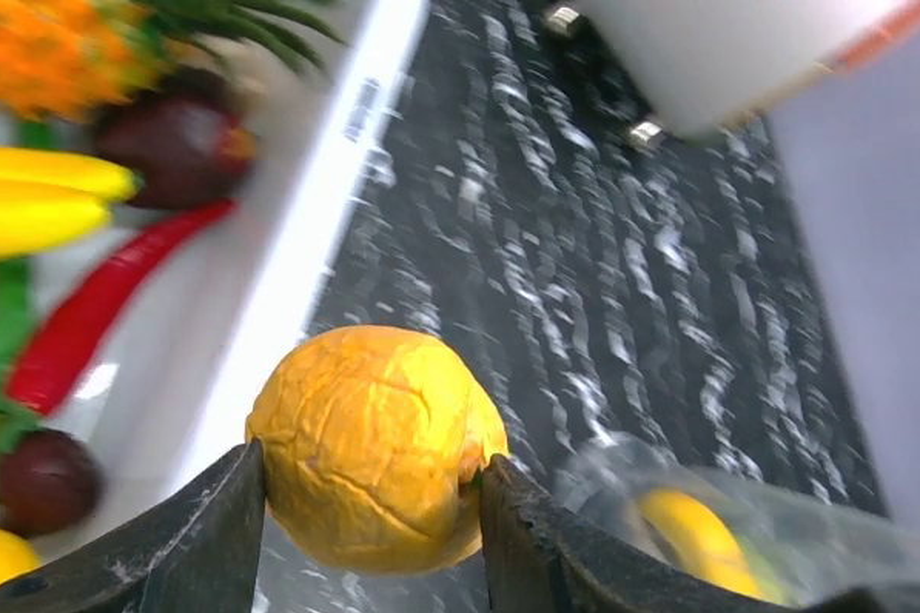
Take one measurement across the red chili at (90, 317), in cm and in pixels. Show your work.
Real size: about 13.6 cm
Edge pixels: (17, 402), (185, 211)
Size in the image = sqrt((185 - 17)^2 + (402 - 211)^2) = 254 px
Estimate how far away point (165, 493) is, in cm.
23.3
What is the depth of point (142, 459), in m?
0.30
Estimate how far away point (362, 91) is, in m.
0.30
